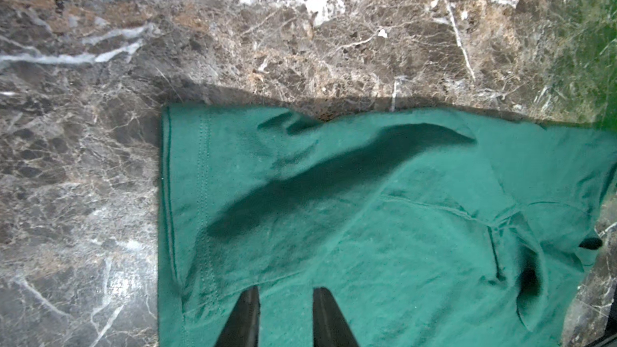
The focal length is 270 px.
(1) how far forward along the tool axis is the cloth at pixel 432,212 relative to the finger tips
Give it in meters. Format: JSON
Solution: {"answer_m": 0.156}
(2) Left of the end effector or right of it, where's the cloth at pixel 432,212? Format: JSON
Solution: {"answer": "right"}
